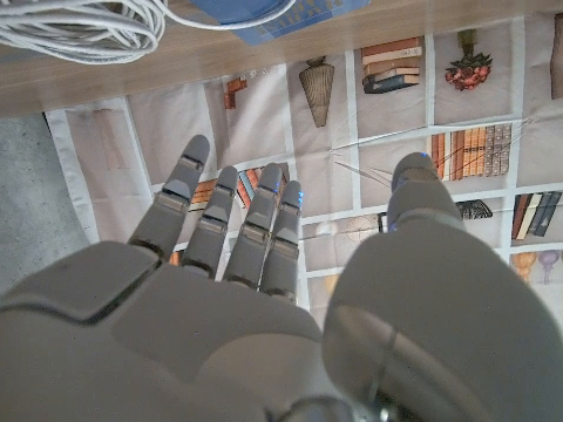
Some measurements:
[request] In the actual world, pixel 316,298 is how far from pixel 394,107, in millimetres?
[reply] I'd say 476 millimetres.
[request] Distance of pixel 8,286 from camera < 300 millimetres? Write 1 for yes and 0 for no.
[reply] 0
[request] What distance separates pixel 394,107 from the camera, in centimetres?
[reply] 61.9 centimetres from the camera.
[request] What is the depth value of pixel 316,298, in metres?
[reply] Close to 0.719 metres.
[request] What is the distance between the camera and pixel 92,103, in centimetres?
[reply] Its depth is about 56.8 centimetres.
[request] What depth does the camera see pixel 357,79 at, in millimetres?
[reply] Pixel 357,79 sits about 603 millimetres away.
